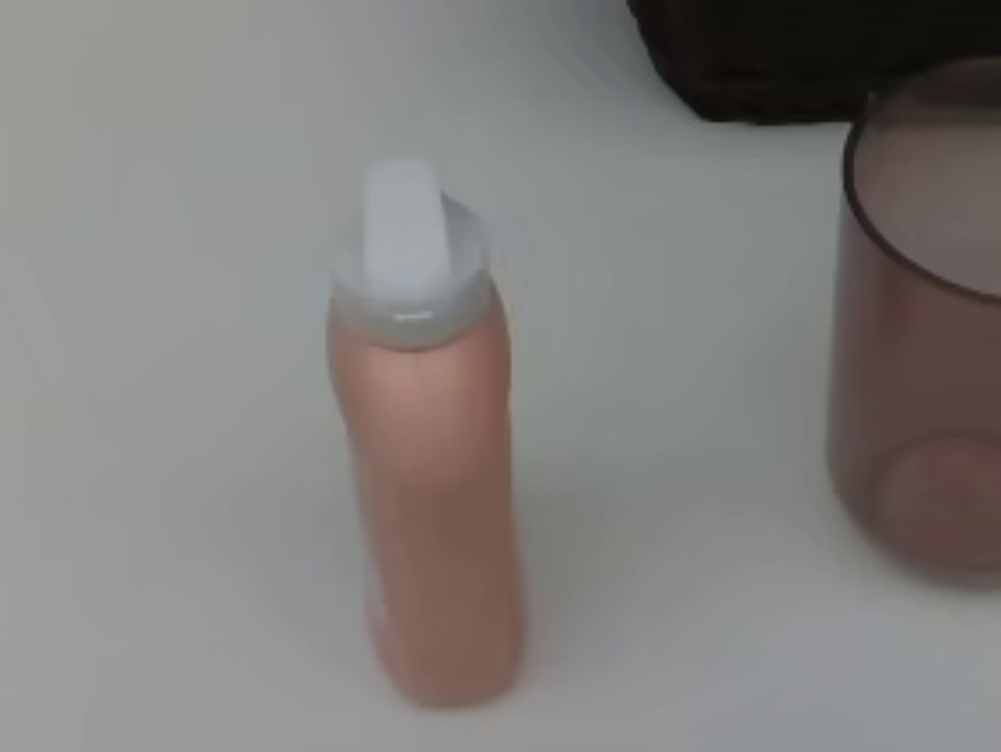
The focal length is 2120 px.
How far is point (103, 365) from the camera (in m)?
0.502
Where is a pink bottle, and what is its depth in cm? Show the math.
Pixel: (421, 344)
Endpoints: (352, 438), (509, 429)
Size in the image = √((509 - 352)² + (438 - 429)²) = 157 px
Real size ≈ 2.9 cm
Depth = focal length × real size / size in the image = 2120 × 2.9 / 157 = 39.2 cm
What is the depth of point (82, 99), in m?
0.562
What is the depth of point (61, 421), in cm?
49.1
